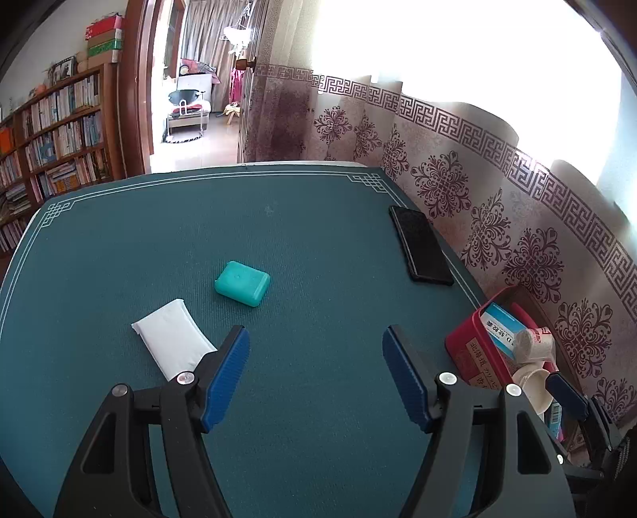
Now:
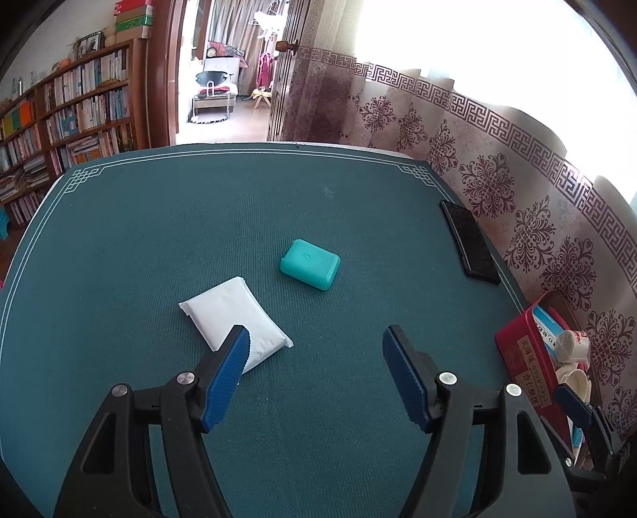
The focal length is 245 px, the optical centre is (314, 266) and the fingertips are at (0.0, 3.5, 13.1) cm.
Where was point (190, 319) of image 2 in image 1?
[140, 337]
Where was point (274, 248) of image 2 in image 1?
[213, 270]
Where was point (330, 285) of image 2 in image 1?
[259, 301]
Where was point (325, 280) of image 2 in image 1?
[253, 297]
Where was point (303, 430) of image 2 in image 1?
[234, 433]
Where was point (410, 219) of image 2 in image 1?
[353, 229]
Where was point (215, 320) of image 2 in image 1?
[159, 339]
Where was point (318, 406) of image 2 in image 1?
[247, 412]
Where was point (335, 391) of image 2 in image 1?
[263, 399]
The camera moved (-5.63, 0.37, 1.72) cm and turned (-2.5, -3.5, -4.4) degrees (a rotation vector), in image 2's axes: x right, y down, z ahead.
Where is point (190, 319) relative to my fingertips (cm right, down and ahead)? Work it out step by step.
Same point in image 1: (140, 337)
Lens distortion: too large to triangulate
Estimated depth ~ 18.3 cm
Right of the camera ~ -10.4 cm
Down from the camera ~ 4.4 cm
From the fingertips = (right, down, depth) - fingertips = (-10.4, 4.4, 18.3) - (0.0, 3.5, 13.1) = (-10.4, 0.9, 5.2) cm
Between the fingers? no
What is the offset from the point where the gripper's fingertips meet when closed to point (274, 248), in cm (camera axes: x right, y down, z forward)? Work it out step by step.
Same point in image 1: (213, 270)
Lens distortion: too large to triangulate
Estimated depth ~ 24.9 cm
Right of the camera ~ -4.2 cm
Down from the camera ~ -1.9 cm
From the fingertips = (right, down, depth) - fingertips = (-4.2, -1.9, 24.9) - (0.0, 3.5, 13.1) = (-4.2, -5.4, 11.8) cm
Between the fingers? no
